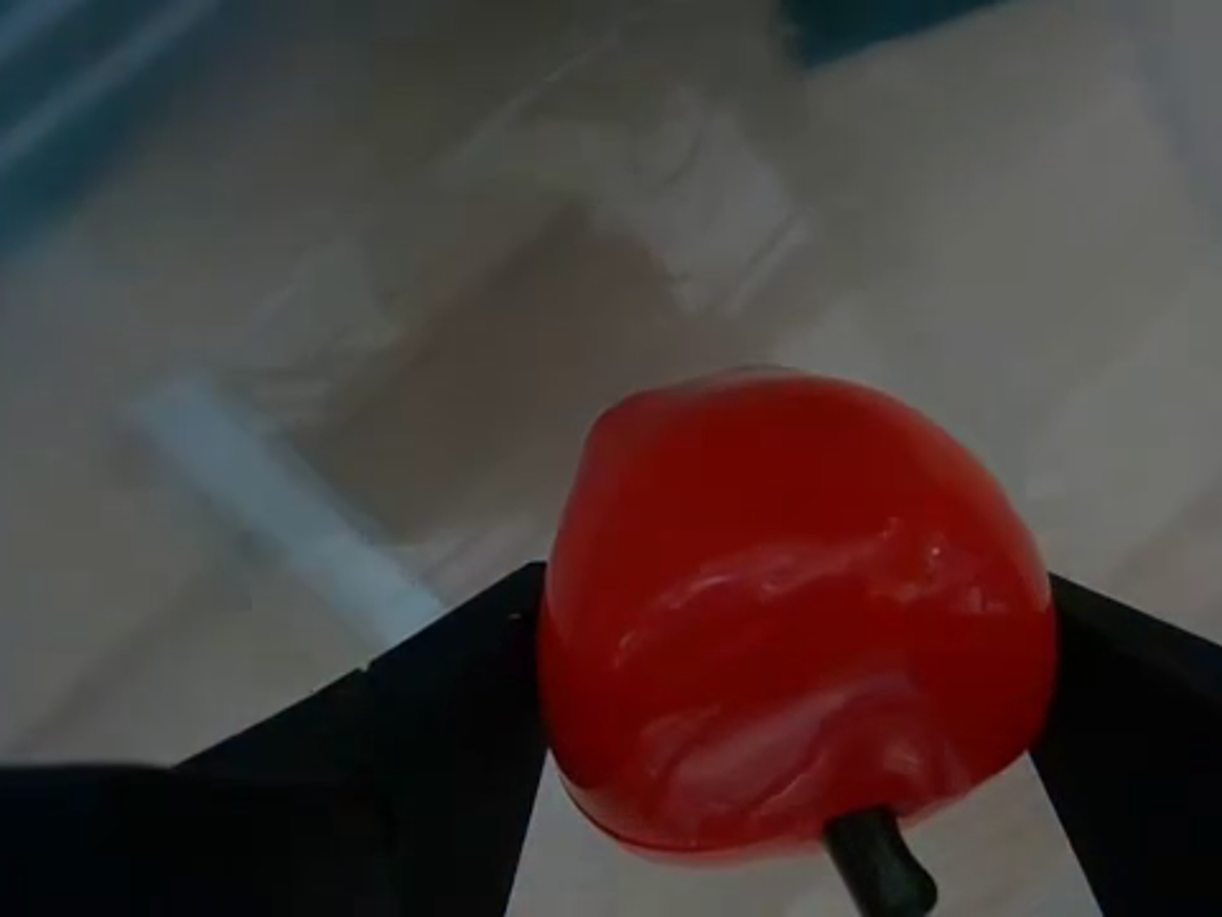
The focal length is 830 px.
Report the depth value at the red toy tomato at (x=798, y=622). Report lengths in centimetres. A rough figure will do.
It's roughly 8cm from the lens.
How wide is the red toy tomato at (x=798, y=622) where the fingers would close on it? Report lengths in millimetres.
Around 53mm, I'd say.
